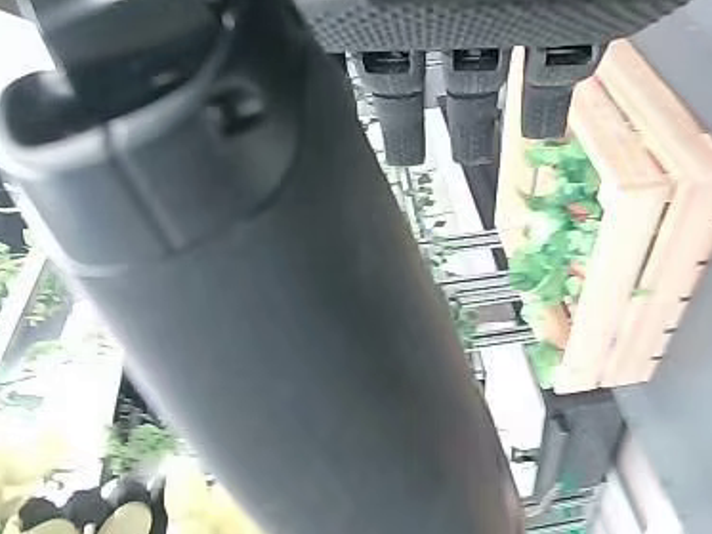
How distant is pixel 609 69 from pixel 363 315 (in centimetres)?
70.2

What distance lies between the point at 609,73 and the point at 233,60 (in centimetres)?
70.2

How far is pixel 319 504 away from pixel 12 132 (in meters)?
0.055

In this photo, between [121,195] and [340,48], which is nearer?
[121,195]

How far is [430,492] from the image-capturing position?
8.1 centimetres

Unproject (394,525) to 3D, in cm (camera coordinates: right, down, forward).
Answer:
(0.5, 3.5, 8.2)

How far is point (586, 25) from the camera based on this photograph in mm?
74

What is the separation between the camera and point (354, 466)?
2.91 inches

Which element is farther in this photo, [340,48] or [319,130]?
[340,48]

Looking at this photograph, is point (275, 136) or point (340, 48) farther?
point (340, 48)

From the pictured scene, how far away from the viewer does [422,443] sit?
2.96 inches

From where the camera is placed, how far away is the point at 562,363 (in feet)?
2.558

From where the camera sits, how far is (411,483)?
7.8 cm

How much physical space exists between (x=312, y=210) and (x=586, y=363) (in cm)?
79.0

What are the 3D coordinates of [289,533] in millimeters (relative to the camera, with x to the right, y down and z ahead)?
(-9, 36, 82)

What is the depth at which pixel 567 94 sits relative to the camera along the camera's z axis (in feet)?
0.453

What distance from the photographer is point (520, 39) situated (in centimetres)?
8.1

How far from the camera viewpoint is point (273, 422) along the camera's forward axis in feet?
0.226

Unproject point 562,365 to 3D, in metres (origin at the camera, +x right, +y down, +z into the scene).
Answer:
(0.281, 0.133, 0.779)

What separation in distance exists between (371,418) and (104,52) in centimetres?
4.8
